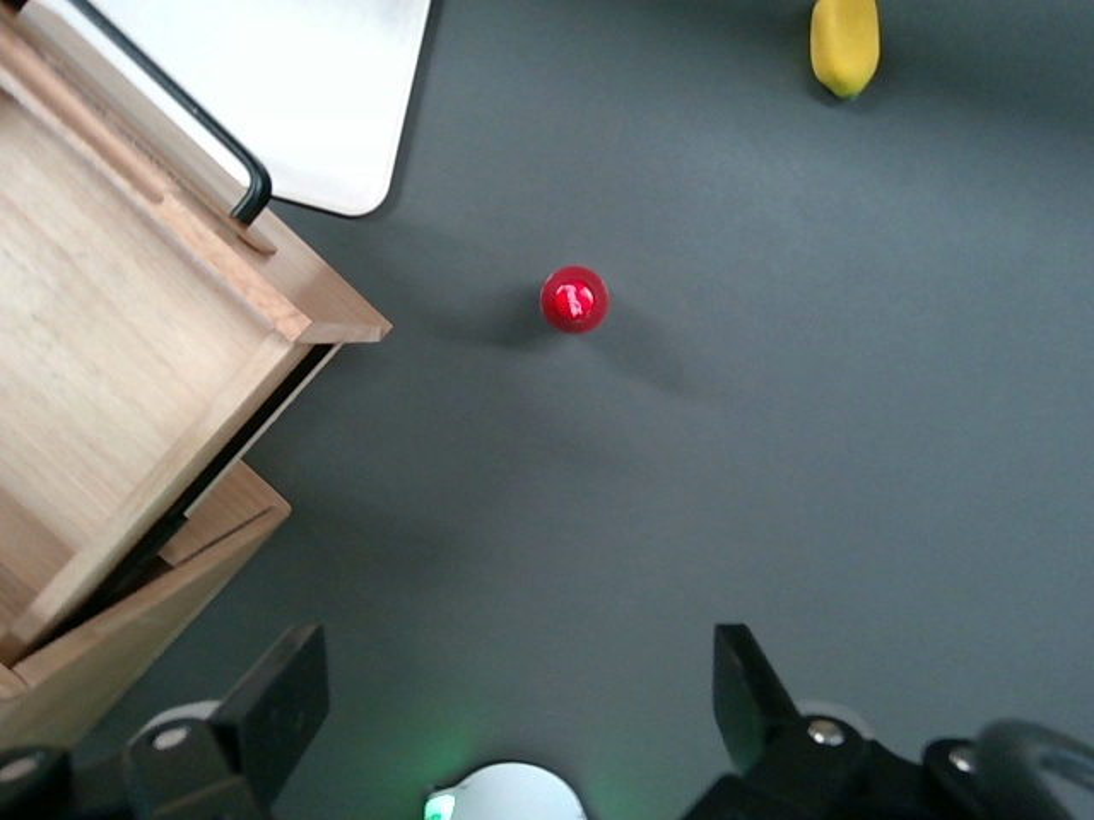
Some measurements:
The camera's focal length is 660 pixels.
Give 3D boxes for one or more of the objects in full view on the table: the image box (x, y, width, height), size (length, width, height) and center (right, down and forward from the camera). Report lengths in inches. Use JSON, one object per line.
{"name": "red ball", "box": [540, 266, 69, 67], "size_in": [1.8, 1.8, 7.4], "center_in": [0.9, -3.5, 20.7]}

